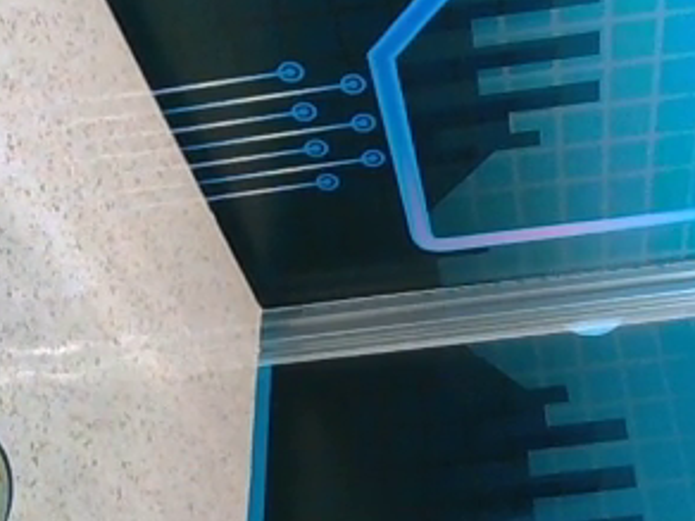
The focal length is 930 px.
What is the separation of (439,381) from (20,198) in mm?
462

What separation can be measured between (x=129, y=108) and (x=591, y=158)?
34.2 cm

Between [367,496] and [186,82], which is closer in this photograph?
[186,82]

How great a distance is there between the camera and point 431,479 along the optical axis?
0.767 m

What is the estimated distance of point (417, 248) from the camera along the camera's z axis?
2.611 ft

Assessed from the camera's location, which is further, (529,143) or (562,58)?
(529,143)

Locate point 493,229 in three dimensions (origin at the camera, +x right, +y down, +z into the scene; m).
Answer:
(0.124, -0.026, 0.775)

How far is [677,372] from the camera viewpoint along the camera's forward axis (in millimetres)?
770

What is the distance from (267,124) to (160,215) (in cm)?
11.5

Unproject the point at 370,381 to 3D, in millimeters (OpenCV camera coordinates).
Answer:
(22, 109, 837)

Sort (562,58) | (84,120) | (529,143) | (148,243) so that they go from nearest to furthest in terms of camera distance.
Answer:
1. (84,120)
2. (148,243)
3. (562,58)
4. (529,143)

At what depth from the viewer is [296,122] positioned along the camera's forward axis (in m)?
0.682

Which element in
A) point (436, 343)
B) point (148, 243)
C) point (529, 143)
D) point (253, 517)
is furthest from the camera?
point (436, 343)

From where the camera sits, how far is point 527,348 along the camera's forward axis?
820 millimetres

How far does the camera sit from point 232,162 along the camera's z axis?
0.715 m

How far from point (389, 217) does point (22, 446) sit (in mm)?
409

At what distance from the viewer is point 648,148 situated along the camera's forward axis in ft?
2.291

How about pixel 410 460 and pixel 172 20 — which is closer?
pixel 172 20

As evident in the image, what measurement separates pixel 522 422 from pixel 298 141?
30.2 centimetres

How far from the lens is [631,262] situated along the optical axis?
808 mm

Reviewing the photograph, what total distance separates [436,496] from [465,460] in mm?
39

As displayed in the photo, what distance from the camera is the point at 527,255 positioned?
804 mm

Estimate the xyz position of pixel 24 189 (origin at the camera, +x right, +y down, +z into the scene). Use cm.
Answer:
(-14.5, -3.2, 44.6)
